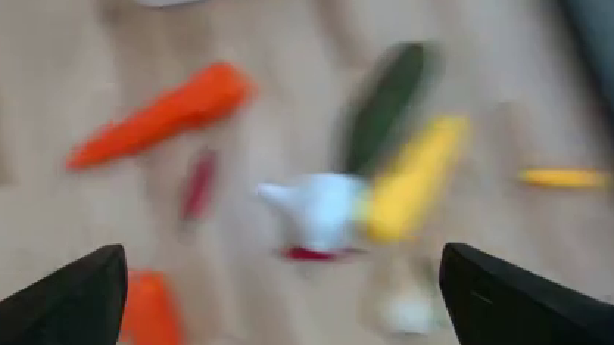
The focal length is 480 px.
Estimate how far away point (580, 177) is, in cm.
39.9
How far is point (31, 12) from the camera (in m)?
0.372
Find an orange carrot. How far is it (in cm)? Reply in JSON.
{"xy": [161, 117], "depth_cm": 34.5}
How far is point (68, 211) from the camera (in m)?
0.344
